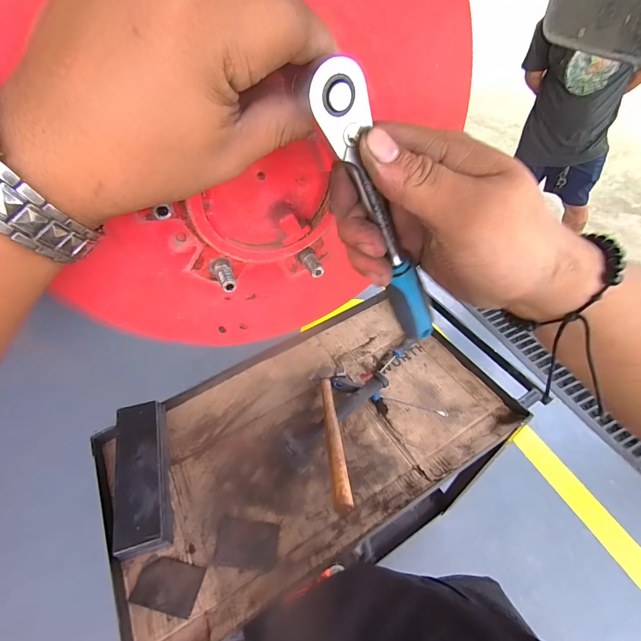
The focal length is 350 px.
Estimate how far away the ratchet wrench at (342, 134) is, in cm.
19.8
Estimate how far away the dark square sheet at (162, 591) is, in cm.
59.1
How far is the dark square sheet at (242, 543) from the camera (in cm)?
63.5
